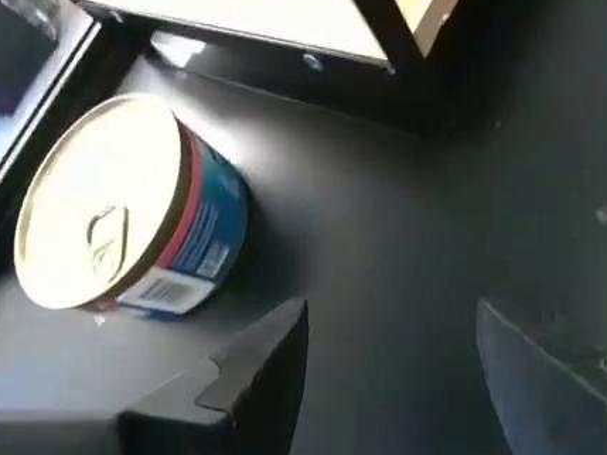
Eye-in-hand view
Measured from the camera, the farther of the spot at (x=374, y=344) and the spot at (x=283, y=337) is the spot at (x=374, y=344).
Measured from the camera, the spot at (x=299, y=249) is 0.181 m away.
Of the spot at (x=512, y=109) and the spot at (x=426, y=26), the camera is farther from the spot at (x=512, y=109).
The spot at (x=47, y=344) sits 0.242 m from the camera.
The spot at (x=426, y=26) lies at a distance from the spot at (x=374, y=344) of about 0.101 m.
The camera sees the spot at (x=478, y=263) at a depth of 0.142 m.
